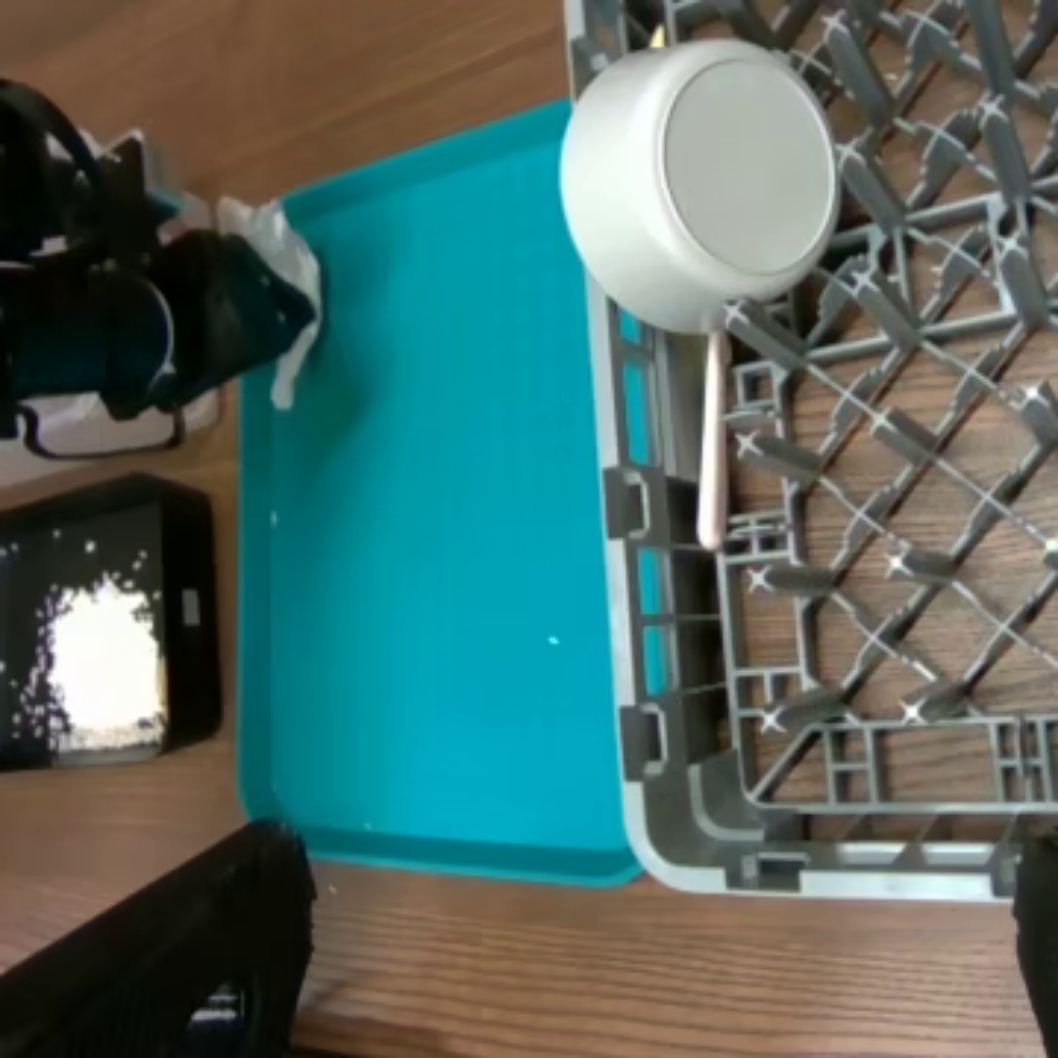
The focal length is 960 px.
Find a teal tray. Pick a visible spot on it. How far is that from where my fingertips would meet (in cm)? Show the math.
Where the fingertips would meet: pixel (659, 874), depth ≈ 9.5 cm
Teal tray: pixel (424, 633), depth ≈ 54.7 cm
Ahead = object depth - fingertip depth = 54.7 - 9.5 = 45.2 cm
Right of the fingertips ≈ -13.5 cm
Down from the fingertips ≈ 2.8 cm
Total distance = √(ahead² + right² + down²) = √(45.2² + (-13.5)² + 2.8²) = 47.3 cm
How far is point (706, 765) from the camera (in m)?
0.413
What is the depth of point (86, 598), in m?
0.691
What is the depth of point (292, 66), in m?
0.641
